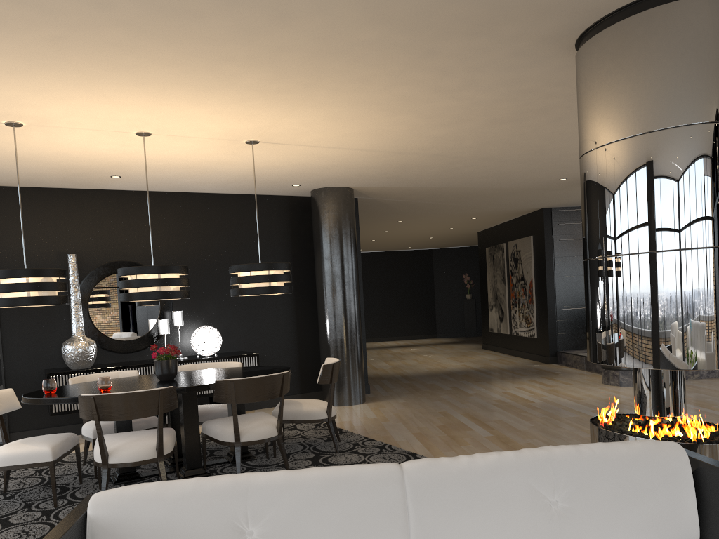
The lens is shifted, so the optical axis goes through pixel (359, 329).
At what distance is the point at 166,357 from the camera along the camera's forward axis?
16.3 ft

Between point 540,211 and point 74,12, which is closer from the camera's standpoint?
point 74,12

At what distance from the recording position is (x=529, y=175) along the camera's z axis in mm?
7620

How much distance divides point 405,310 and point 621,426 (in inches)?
606

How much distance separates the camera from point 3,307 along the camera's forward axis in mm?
4271

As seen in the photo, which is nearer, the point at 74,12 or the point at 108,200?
the point at 74,12

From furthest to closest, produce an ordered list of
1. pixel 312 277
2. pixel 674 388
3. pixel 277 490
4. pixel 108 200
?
pixel 312 277, pixel 108 200, pixel 674 388, pixel 277 490

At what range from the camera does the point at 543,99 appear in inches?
181

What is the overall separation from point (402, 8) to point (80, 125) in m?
2.79

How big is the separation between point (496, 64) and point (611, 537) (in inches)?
116

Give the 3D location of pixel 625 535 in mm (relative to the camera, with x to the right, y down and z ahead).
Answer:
(854, 661, 1985)

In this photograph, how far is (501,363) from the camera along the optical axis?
11.5m

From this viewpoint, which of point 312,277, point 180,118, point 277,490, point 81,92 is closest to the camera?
point 277,490

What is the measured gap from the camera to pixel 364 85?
13.4 feet

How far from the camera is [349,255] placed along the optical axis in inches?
305

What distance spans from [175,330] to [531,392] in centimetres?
453

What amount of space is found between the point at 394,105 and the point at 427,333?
48.2 feet

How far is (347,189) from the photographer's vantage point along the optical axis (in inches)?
305

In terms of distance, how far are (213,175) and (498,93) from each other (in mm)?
3345

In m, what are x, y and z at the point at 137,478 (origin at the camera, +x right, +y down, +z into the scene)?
(-1.72, 1.16, 4.82)

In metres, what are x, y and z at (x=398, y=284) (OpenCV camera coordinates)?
(1.18, -1.35, 18.84)

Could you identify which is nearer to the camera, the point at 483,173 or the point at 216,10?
the point at 216,10

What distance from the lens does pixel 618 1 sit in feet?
10.1
